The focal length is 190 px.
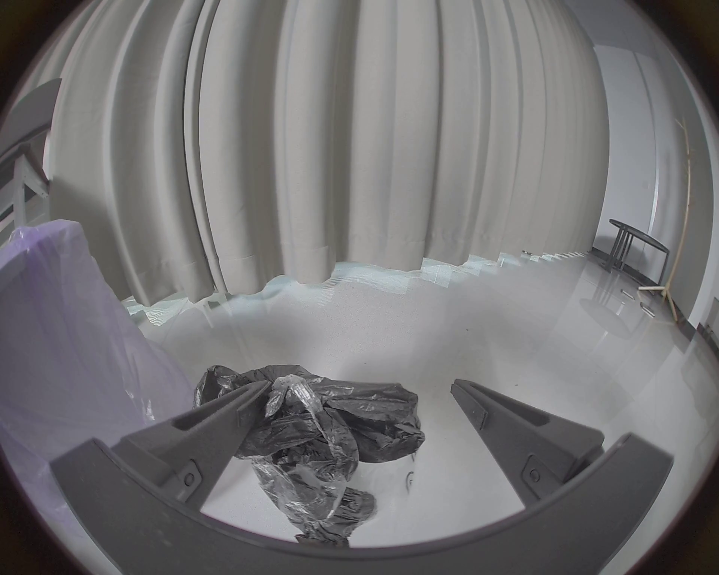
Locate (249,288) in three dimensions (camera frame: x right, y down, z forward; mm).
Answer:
(-218, 1, 356)

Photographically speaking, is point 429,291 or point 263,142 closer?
point 263,142

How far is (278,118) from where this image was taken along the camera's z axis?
10.69 inches

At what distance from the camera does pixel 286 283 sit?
0.47 meters

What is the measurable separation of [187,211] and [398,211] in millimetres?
427

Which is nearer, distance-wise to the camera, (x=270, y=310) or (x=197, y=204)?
(x=197, y=204)

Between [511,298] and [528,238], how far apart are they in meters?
0.47

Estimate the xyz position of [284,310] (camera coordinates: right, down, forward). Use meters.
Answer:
(-0.154, 0.047, 0.381)

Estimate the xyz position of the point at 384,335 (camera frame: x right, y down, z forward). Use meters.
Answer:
(0.042, 0.084, 0.329)

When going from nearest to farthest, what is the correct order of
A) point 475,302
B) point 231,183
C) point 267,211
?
point 231,183 < point 267,211 < point 475,302

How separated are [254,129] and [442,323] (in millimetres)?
506

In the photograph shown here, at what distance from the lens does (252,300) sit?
40.2cm

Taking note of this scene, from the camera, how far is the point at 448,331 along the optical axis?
1.121ft

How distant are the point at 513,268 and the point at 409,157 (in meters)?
0.63

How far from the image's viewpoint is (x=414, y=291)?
47.3 centimetres

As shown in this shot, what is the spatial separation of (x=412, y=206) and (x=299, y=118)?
29.1 cm

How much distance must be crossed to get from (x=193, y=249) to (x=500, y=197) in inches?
32.26

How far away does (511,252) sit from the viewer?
0.69 metres

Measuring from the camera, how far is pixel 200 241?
0.983 feet

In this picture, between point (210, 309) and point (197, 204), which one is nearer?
point (197, 204)

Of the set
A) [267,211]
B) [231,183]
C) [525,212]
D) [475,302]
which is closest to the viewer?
[231,183]

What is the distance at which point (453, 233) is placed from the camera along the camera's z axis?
1.604ft

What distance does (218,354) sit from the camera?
26.2 cm
